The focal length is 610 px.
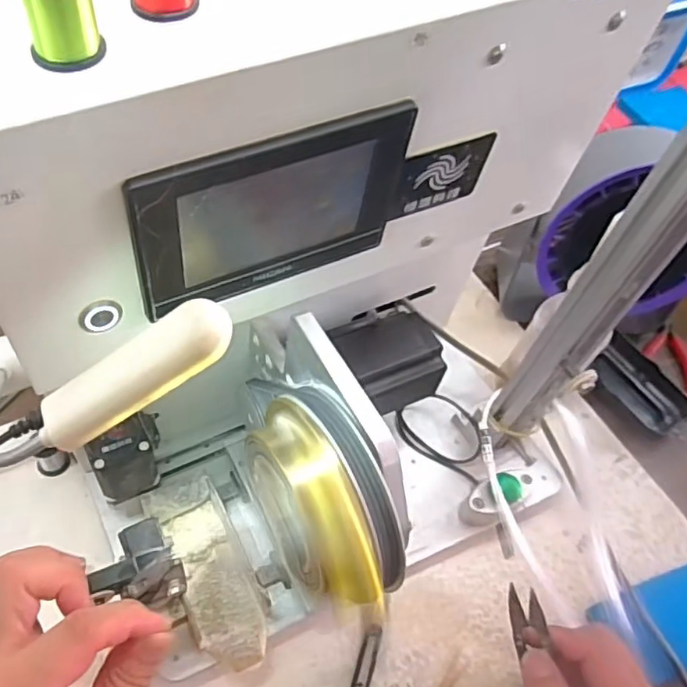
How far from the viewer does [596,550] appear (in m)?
0.49

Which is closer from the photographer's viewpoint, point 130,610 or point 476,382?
point 130,610

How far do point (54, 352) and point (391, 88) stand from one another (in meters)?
0.20

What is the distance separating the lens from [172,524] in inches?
16.91

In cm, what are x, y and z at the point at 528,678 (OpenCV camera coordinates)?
(11.2, 21.0, 38.5)

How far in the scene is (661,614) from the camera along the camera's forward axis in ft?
1.59

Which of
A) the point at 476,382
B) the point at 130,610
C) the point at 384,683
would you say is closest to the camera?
the point at 130,610

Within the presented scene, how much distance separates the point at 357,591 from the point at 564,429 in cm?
30.1

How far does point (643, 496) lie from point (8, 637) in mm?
497

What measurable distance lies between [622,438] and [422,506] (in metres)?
0.21

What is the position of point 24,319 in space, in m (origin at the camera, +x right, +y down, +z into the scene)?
(-0.148, -0.011, 0.262)

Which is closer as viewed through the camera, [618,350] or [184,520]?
[184,520]

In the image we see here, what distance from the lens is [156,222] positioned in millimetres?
253

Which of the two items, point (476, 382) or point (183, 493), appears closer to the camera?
point (183, 493)

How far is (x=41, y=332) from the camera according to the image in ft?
0.89

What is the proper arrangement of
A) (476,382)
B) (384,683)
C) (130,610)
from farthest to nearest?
(476,382) → (384,683) → (130,610)

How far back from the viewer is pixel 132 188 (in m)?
0.24

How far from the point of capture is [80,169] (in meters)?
0.22

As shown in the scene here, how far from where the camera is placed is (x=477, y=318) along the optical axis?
65.1cm

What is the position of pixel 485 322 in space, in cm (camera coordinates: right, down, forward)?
(13.6, -1.8, 64.6)

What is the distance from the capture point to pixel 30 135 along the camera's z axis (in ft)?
0.66

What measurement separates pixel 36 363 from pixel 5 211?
0.09 meters

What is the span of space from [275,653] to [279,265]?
11.14 inches
